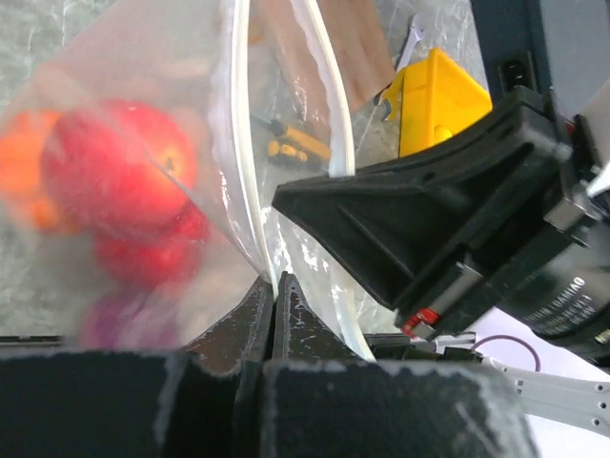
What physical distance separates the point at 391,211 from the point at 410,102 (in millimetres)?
538

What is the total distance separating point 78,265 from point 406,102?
0.541 meters

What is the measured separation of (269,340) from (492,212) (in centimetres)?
9.8

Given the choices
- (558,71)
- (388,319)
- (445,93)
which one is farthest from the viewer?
(445,93)

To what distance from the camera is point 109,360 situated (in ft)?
0.111

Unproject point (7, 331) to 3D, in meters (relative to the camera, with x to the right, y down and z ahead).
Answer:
(-0.219, 0.075, 0.295)

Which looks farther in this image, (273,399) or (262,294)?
(262,294)

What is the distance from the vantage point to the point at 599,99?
0.140 meters

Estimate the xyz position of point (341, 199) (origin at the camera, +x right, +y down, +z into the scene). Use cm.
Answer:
(1.7, -1.3, 18.7)

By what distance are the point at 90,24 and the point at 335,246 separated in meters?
0.296

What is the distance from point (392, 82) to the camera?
651 millimetres

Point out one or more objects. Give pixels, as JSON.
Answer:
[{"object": "whitish zipper strip", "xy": [241, 143]}]

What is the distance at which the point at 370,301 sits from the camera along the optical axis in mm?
617

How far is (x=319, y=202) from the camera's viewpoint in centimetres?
19.3

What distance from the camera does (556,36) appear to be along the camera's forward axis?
10.29 inches

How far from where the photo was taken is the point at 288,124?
48.4cm

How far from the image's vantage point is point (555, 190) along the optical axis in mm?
130

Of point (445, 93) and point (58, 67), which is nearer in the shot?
point (58, 67)
